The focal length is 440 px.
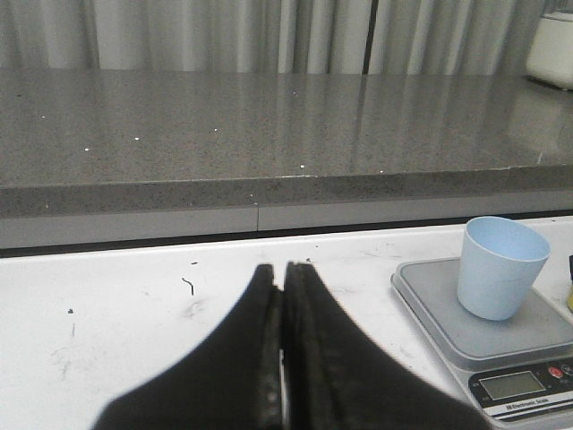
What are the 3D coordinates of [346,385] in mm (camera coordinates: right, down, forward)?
(9, 29, 67)

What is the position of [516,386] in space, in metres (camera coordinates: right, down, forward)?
(0.203, 0.170, 0.392)

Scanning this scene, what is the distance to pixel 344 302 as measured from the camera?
510 mm

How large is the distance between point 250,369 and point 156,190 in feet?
1.673

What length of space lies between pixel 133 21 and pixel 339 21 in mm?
516

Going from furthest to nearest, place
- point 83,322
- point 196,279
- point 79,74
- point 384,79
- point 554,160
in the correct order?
point 384,79
point 79,74
point 554,160
point 196,279
point 83,322

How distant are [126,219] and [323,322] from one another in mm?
526

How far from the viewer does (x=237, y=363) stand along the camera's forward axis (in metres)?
0.072

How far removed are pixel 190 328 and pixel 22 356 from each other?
155mm

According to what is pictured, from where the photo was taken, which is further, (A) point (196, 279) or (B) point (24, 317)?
(A) point (196, 279)

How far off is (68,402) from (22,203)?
0.841ft

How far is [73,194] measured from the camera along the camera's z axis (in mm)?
534

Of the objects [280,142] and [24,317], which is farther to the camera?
[280,142]

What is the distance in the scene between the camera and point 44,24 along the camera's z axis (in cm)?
100.9

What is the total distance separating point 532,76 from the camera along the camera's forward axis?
1.210m

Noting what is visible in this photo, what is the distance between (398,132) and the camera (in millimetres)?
770

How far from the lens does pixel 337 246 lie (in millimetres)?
615

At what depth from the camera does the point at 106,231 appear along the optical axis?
571 millimetres

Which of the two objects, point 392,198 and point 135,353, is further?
point 392,198

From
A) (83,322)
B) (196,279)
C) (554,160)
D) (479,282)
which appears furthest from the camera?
(554,160)

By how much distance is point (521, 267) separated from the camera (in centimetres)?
39.5

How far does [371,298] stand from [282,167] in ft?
0.691

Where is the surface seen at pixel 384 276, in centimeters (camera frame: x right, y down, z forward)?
(12.4, 10.3, 56.0)
